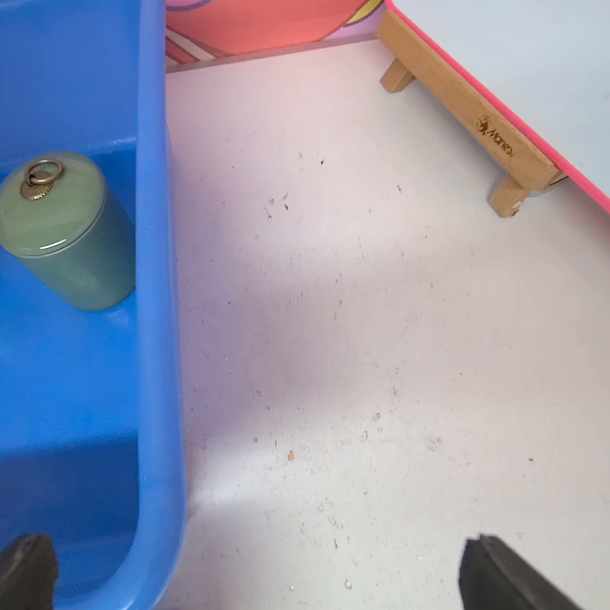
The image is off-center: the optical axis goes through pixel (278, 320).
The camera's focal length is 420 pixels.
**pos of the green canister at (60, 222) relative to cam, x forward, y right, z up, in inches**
(10.8, -5.2, 2.3)

